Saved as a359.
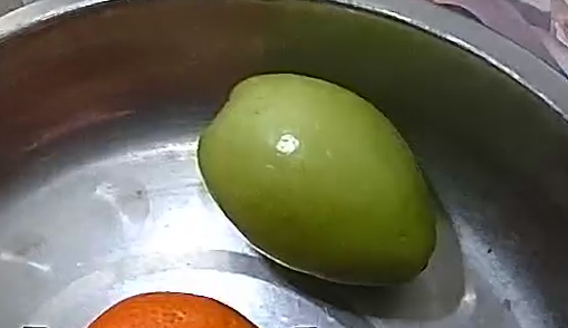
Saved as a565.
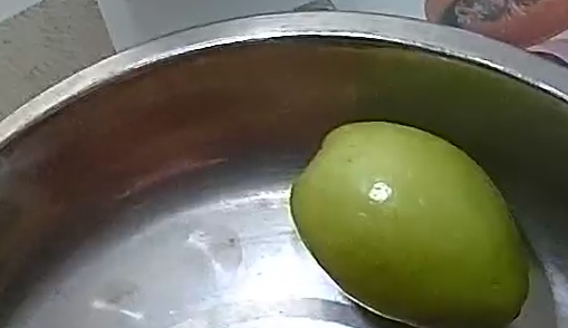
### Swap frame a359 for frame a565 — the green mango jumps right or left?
right

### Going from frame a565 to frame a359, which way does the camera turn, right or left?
right

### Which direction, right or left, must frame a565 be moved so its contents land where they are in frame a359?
left

